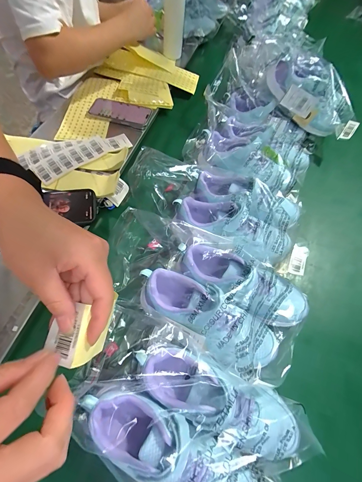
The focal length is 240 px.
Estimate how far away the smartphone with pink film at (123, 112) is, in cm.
64.1
